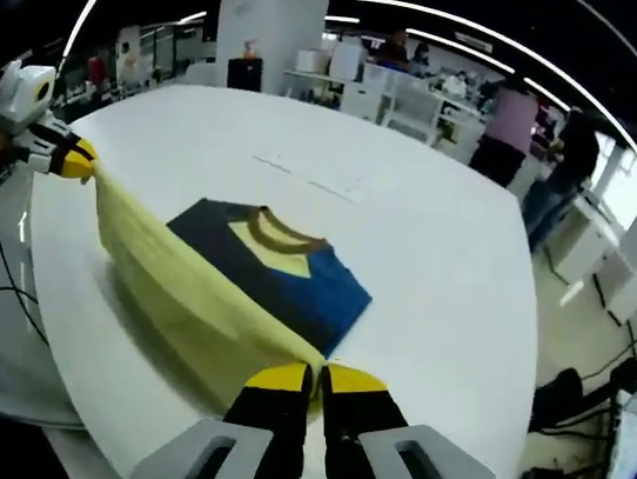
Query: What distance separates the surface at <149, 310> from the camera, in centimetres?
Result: roughly 19.5 centimetres
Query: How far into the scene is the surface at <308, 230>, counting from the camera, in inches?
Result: roughly 16.3 inches
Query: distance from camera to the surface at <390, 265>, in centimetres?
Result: roughly 38.4 centimetres
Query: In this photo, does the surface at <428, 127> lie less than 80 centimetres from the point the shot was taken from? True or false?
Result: false
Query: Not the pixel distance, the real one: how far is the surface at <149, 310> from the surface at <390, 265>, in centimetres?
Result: roughly 33.7 centimetres
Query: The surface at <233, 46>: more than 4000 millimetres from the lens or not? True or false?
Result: false
